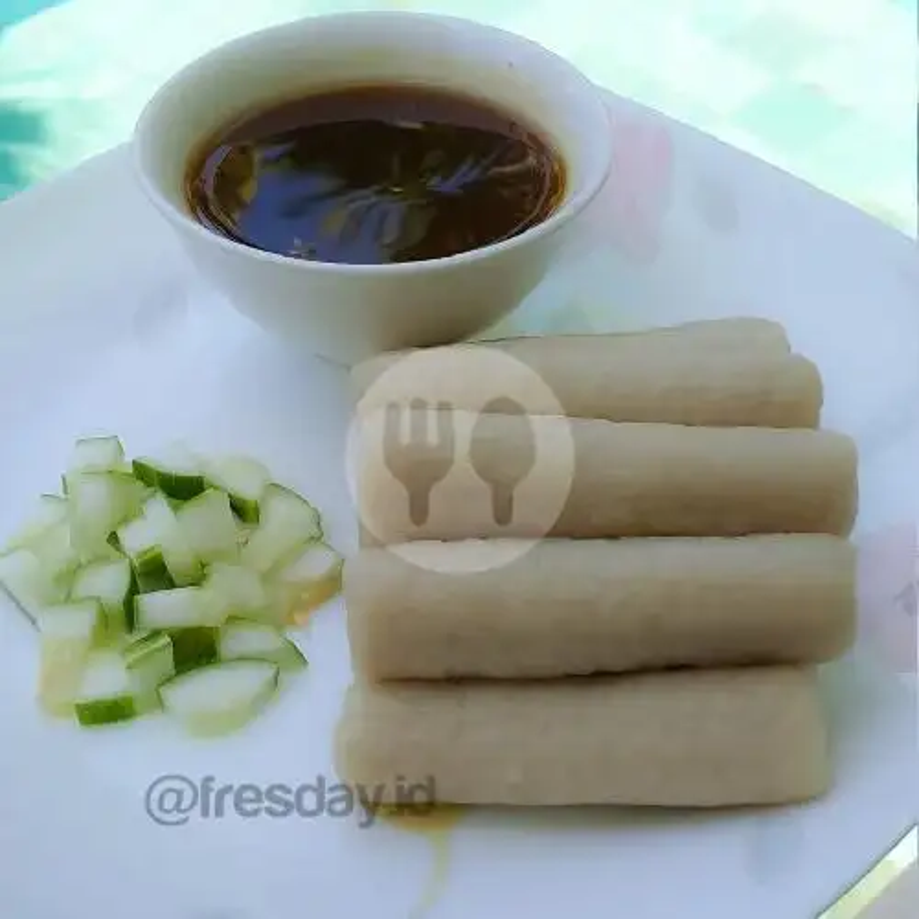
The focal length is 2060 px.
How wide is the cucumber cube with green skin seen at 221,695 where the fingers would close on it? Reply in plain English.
13 mm wide.
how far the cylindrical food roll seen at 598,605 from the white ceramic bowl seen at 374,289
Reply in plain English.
Just about 91 mm.
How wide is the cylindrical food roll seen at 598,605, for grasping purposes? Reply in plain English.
23 mm or so.
